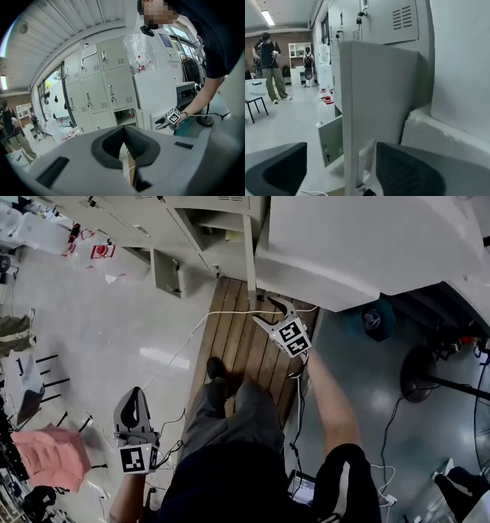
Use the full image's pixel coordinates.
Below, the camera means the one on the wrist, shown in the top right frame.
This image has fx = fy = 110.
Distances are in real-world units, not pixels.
Question: The spot at (432, 51) and the spot at (294, 13): distance? Roughly is fine. Say it as you would aloud.
Answer: four hundred seventy-two centimetres

Question: What's the distance to the spot at (342, 180) from the camera position? Roughly is fine. Say it as you would aloud.
Answer: seventy-nine centimetres

Question: Tell me which of the spot at (424, 106) and the spot at (294, 13) sits nearer to the lens.
Answer: the spot at (424, 106)

Question: The spot at (337, 71) from the spot at (342, 180), distance? Roughly is fine. Say it as you would aloud.
Answer: ninety centimetres

Question: Which one is closer to the lens, the spot at (330, 147) or the spot at (307, 124), in this image?
Answer: the spot at (330, 147)

Question: Does the spot at (432, 51) sit beyond the 19 centimetres mark from the camera? (Y/N)
Answer: Y

Question: The spot at (337, 71): more than 200 centimetres from the lens or not? (Y/N)
Answer: N

